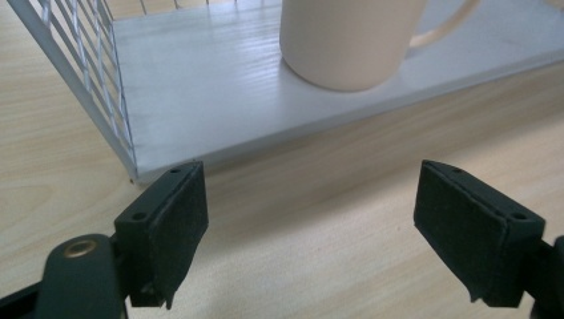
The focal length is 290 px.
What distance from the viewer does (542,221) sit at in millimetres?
63

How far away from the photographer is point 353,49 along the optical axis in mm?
163

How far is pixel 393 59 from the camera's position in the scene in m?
0.18

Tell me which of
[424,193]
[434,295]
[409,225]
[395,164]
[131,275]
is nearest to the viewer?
[131,275]

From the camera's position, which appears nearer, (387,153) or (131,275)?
(131,275)

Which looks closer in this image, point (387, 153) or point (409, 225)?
point (409, 225)

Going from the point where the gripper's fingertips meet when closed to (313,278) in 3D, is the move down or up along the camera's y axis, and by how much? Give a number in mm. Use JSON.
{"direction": "down", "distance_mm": 49}

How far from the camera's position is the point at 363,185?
0.17 meters

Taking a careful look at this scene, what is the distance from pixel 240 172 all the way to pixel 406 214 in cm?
9.7

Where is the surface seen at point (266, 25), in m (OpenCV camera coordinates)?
(-0.012, -0.108, 0.232)

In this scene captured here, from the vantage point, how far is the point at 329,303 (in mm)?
130

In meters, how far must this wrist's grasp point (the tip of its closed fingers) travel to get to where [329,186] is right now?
0.06

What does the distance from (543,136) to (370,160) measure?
0.13 meters

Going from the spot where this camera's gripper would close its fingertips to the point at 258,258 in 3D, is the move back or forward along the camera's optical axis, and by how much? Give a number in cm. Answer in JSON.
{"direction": "forward", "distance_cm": 2.7}

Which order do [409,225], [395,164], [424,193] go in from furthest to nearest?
[395,164], [409,225], [424,193]

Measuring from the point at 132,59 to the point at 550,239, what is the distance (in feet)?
0.90

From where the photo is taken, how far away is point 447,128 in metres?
0.20

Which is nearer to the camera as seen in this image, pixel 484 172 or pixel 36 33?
pixel 36 33

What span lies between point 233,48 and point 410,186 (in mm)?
154

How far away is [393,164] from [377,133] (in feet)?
0.08

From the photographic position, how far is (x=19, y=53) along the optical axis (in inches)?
8.55

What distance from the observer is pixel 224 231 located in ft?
0.48

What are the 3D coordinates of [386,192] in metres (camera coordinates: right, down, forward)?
(0.060, 0.019, 0.167)

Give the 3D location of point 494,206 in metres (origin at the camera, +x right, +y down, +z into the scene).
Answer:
(0.051, 0.011, 0.069)

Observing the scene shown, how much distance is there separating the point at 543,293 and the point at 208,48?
8.44 inches

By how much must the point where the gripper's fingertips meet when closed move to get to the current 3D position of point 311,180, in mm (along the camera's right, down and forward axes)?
(8, 4, 55)

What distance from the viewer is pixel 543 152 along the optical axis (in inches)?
7.61
